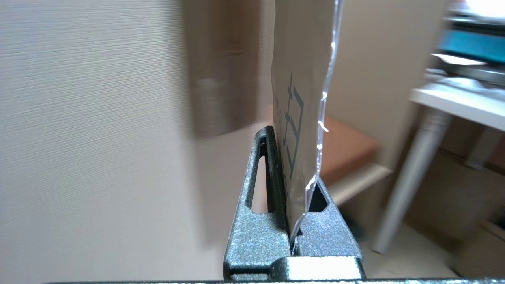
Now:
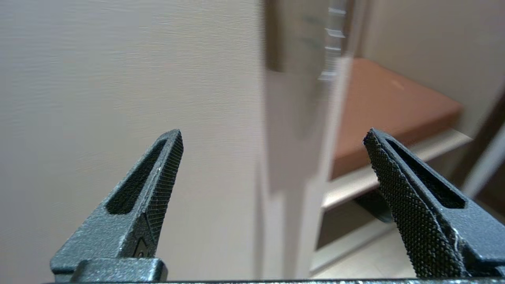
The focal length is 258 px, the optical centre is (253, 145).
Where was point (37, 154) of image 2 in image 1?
out of view
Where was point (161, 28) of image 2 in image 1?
[80, 112]
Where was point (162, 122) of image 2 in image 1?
[83, 195]
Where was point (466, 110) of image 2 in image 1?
[382, 146]
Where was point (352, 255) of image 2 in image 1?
out of view
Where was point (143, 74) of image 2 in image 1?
[60, 153]
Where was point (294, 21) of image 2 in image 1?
[210, 99]
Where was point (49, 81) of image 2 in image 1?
out of view
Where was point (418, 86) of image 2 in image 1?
[342, 127]
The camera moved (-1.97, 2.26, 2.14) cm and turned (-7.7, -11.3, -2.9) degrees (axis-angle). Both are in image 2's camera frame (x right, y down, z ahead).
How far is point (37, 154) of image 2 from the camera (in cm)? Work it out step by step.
Same point in image 1: out of view, so can't triangulate
Depth by eye ≈ 16.2 cm
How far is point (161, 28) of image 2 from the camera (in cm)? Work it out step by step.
Same point in image 1: (80, 112)
Lens distortion: small
With the camera's turn undone = (80, 112) rotated by (7.7, 11.3, 2.9) degrees = (145, 74)
Shift in y = 74 − 28 = 46 px
Pixels from centre = 74 − 145 = -71 px
Depth = (focal length × move down − pixels from centre × move ahead) ÷ shift = (258 × 2.26 − (-71) × 2.14) ÷ 46 = (583.08 − (-151.94)) ÷ 46 = 735.02 ÷ 46 = 16.0 cm
